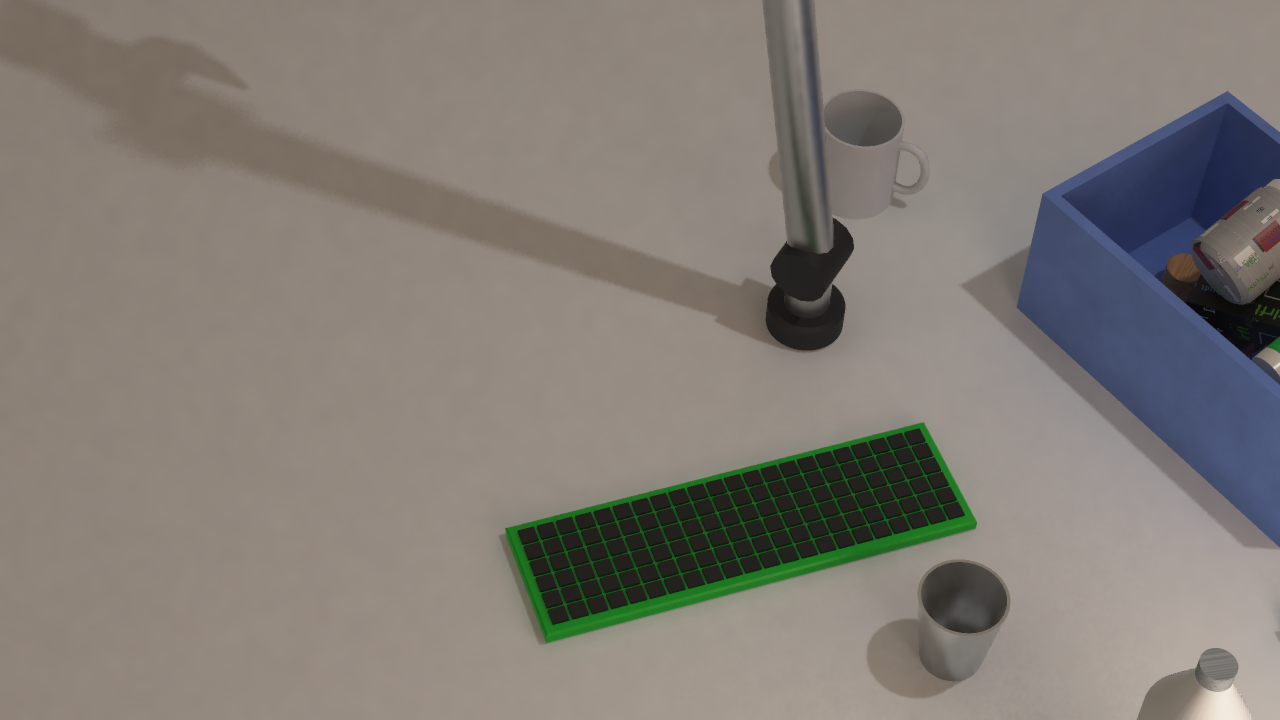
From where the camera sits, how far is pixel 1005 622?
2.224 metres

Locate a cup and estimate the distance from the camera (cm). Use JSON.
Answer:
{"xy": [961, 611], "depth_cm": 219.5}

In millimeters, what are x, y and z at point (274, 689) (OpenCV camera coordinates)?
(-331, 298, 2152)

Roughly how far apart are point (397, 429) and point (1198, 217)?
0.899 m

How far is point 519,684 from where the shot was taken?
7.098 ft

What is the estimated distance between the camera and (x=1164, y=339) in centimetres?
229.4

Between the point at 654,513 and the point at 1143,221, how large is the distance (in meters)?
0.637

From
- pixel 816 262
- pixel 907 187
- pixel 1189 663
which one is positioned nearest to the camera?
pixel 1189 663

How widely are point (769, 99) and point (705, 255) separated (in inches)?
9.97

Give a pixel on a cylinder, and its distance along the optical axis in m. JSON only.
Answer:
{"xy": [1181, 275], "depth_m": 2.471}

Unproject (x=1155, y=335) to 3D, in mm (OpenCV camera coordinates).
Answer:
(500, -24, 2303)

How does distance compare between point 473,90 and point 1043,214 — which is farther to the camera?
point 473,90

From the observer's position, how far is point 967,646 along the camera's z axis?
2.119 meters

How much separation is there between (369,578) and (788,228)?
20.96 inches

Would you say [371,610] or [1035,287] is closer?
[371,610]

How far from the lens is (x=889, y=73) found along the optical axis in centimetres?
270.8

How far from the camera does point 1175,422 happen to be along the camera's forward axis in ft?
7.677

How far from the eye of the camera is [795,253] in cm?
234.3

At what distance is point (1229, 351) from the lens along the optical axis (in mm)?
2225
